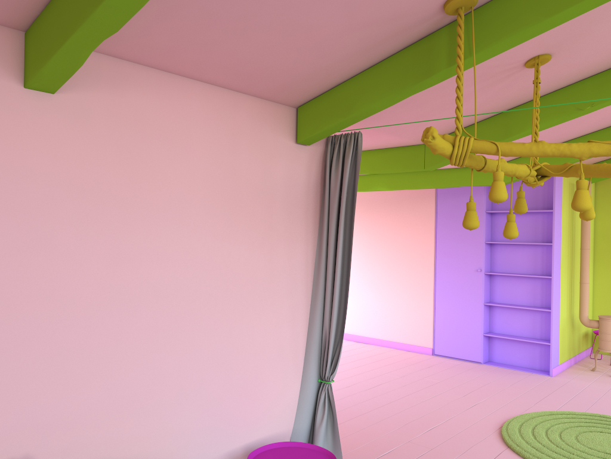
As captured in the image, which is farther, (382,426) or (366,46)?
(382,426)

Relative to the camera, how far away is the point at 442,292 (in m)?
8.55

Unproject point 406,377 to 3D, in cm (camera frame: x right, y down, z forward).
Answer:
(140, 195, 730)

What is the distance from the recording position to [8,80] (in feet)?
8.51

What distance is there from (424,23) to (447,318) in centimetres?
606

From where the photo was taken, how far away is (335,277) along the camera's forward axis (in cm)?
421

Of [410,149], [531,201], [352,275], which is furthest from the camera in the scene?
[352,275]

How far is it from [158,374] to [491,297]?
20.7 ft

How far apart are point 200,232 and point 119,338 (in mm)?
844

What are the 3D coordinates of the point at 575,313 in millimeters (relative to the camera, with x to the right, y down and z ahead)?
(4235, 1219, 8300)

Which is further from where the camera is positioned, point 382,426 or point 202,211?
point 382,426

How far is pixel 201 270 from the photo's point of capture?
3.49m

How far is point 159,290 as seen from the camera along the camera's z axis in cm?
325

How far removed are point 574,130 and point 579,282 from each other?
3.22 m

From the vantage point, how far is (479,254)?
321 inches

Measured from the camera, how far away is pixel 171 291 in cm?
332

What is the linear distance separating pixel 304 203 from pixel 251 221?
1.93ft

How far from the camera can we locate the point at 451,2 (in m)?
3.01

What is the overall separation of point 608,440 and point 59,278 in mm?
5000

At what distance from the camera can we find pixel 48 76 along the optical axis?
2.59 metres

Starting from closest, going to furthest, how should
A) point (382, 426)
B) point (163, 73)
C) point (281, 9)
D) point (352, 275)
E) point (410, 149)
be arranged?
point (281, 9) → point (163, 73) → point (382, 426) → point (410, 149) → point (352, 275)

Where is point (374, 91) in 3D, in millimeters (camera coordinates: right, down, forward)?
(477, -998, 3661)

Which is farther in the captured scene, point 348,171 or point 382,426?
point 382,426
